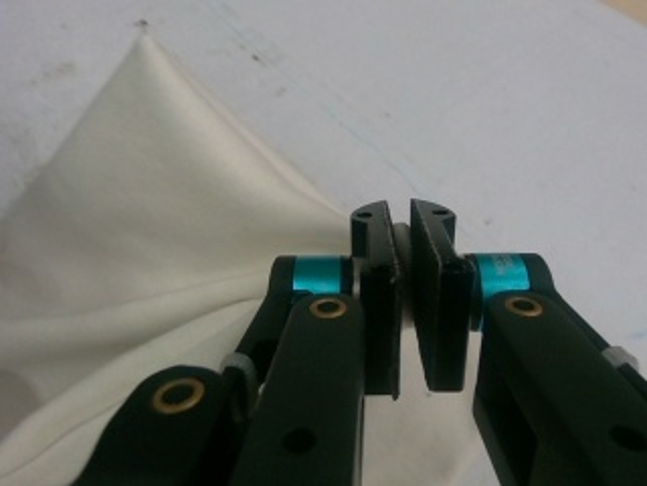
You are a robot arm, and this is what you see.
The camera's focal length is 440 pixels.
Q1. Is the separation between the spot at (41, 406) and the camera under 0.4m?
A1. yes

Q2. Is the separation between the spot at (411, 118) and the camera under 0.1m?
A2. no

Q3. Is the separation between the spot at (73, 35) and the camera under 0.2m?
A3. no

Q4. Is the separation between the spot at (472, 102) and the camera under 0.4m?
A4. yes

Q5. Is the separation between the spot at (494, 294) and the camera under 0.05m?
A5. no

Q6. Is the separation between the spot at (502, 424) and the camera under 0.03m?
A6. no

